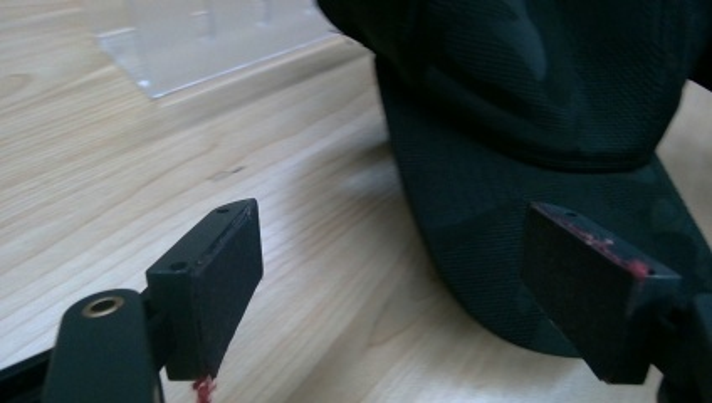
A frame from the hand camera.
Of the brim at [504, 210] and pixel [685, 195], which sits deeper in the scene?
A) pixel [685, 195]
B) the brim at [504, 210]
A
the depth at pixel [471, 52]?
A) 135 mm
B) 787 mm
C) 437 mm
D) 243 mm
A
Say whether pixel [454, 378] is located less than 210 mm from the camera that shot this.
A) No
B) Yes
B
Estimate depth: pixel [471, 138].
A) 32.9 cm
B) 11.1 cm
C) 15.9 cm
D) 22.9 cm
C
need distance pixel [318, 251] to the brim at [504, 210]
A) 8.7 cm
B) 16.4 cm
A
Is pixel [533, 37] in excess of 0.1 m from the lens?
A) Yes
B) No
A
